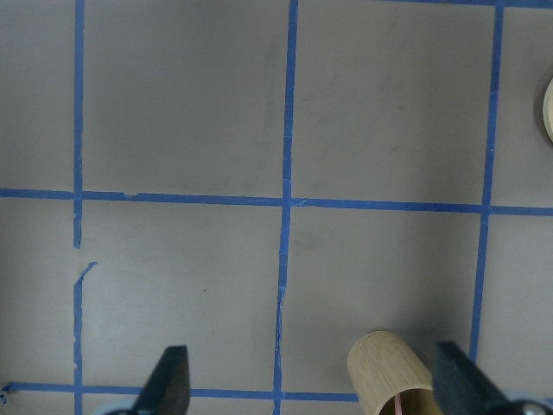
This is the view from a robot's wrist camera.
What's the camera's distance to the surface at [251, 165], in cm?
approx. 46.5 cm

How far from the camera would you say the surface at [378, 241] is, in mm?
approx. 473 mm

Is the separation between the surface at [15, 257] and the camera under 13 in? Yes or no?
no

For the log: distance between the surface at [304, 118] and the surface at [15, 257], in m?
approx. 0.379 m

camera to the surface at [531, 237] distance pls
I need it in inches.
approx. 18.6 in

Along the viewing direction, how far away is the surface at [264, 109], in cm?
approx. 46.0 cm

